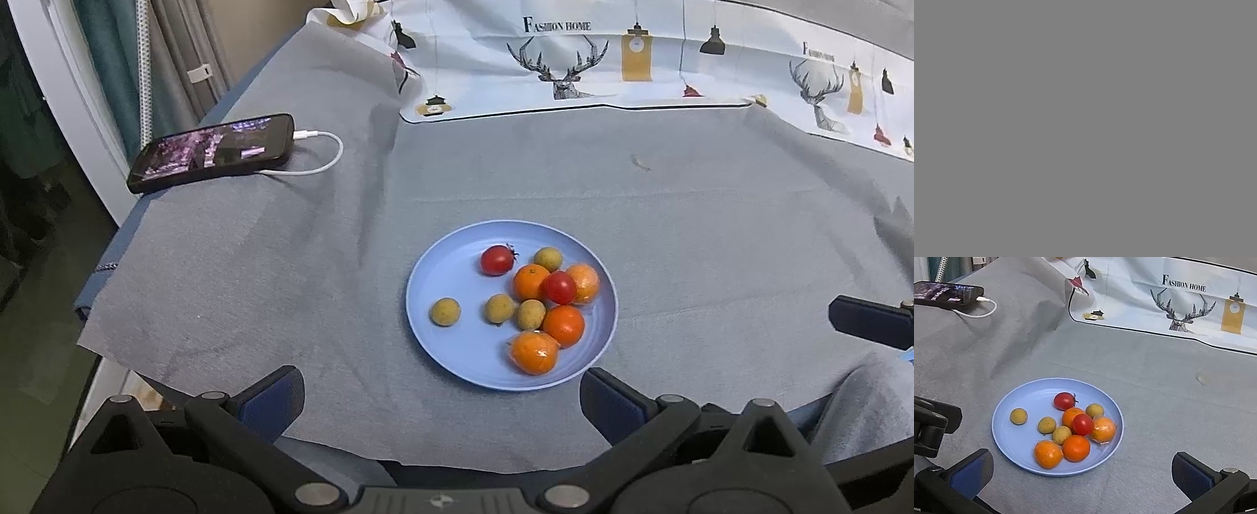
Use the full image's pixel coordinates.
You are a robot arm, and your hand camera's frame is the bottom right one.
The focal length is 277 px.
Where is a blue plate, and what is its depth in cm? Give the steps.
Position in the image: (1004, 443)
Endpoints: (991, 427), (1124, 427)
Size in pixels = 1124 - 991 = 133 px
Actual size ≈ 19.6 cm
Depth = focal length · actual size / size in pixels = 277 · 19.6 / 133 = 40.8 cm
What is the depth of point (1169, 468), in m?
0.38
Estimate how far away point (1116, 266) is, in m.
0.73
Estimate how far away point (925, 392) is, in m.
0.34
